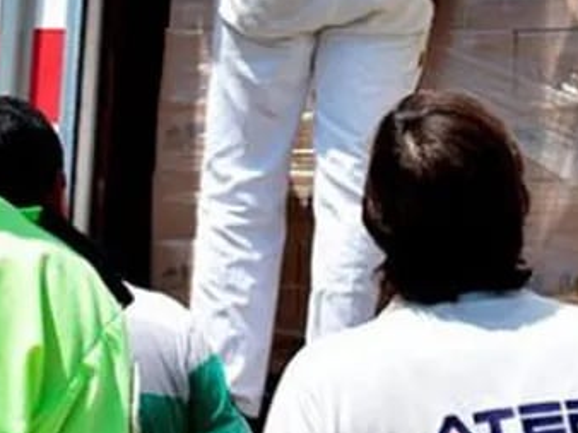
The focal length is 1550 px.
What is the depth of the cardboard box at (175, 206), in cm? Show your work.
Opposite edges: (177, 164), (172, 237)
Real span ~ 16.7 cm
Apparent span = sqrt((177 - 172)**2 + (237 - 164)**2) = 73 px
Depth = focal length * real span / apparent span = 1550 * 16.7 / 73 = 354.6 cm
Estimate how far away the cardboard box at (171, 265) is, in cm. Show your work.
Opposite edges: (189, 237), (186, 302)
Real span ~ 15.2 cm
Apparent span = sqrt((189 - 186)**2 + (302 - 237)**2) = 65 px
Depth = focal length * real span / apparent span = 1550 * 15.2 / 65 = 362.5 cm
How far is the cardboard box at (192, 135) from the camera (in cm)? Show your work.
Opposite edges: (159, 132), (312, 141)
Real span ~ 35.3 cm
Apparent span = sqrt((312 - 159)**2 + (141 - 132)**2) = 153 px
Depth = focal length * real span / apparent span = 1550 * 35.3 / 153 = 357.6 cm
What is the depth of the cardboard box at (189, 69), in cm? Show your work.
Opposite edges: (189, 30), (182, 102)
Real span ~ 16.9 cm
Apparent span = sqrt((189 - 182)**2 + (102 - 30)**2) = 72 px
Depth = focal length * real span / apparent span = 1550 * 16.9 / 72 = 363.8 cm
